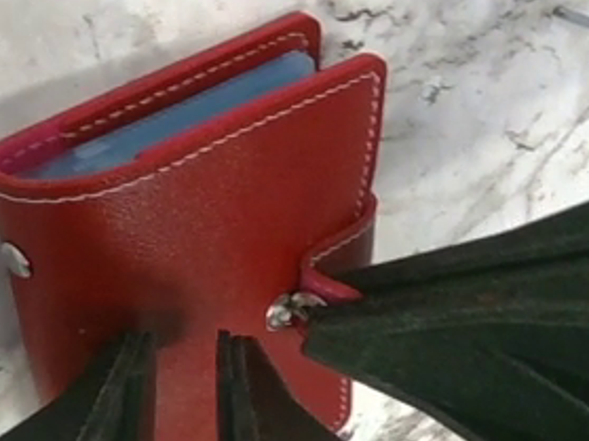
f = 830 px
straight-line distance pixel x=526, y=22 to the metal snap at x=283, y=309: 0.113 m
camera-to-metal snap at x=283, y=309 distance: 0.171 m
pixel x=237, y=138 depth from viewpoint: 0.140 m
pixel x=172, y=106 z distance from camera: 0.144 m
greater camera distance (pixel x=579, y=77, pixel x=381, y=302): pixel x=579, y=77
pixel x=85, y=100 camera depth: 0.135 m
depth at pixel x=526, y=22: 0.230 m
3D distance between pixel x=579, y=77 and pixel x=237, y=138: 0.168 m
